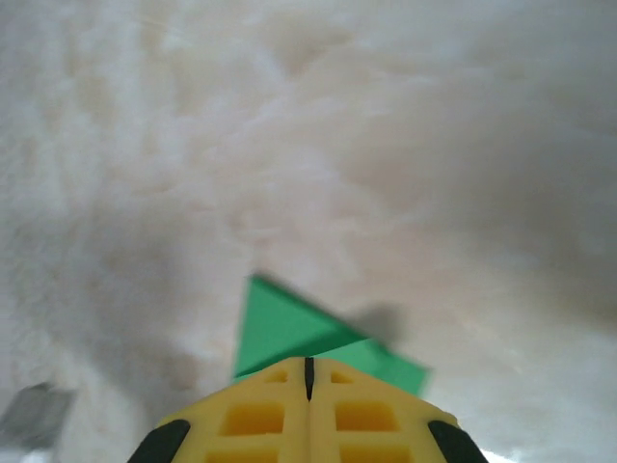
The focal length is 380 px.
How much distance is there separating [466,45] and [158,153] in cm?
18.8

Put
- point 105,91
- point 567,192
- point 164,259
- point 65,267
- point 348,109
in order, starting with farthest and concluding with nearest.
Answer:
point 65,267
point 105,91
point 164,259
point 348,109
point 567,192

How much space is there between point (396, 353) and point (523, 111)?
0.092 metres

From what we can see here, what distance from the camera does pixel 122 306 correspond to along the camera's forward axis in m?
0.283

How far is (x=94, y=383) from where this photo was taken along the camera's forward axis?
1.073ft

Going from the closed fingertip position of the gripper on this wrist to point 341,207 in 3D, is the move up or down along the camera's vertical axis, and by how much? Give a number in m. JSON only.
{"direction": "up", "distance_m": 0.047}

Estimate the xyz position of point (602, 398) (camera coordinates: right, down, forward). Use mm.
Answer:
(81, 45, 103)

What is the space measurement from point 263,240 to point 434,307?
0.284ft

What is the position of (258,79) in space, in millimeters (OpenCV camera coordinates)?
(-24, -74, 179)

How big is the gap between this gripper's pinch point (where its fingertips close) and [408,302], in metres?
0.058

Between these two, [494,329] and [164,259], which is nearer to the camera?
[494,329]

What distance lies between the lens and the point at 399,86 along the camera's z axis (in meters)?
0.135

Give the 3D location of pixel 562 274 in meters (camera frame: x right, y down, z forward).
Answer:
(0.073, 0.011, 0.107)

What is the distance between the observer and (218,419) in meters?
0.066

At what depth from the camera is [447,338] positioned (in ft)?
0.425

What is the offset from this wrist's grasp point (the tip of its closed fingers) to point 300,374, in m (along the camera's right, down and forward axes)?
(-0.002, -0.006, -0.013)

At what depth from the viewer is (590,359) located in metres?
0.104

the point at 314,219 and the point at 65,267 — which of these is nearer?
the point at 314,219

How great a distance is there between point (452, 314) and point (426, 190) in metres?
0.043

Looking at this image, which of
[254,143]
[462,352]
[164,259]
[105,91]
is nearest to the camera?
[462,352]

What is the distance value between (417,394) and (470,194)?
73 mm

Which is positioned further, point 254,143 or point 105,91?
point 105,91

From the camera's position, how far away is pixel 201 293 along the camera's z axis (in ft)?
0.716

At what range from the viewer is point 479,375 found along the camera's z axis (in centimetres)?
12.4

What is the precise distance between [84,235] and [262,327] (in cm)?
22.3

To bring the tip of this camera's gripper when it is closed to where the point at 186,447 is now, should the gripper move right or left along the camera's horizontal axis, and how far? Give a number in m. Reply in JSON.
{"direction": "left", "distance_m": 0.019}

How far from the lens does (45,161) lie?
0.373m
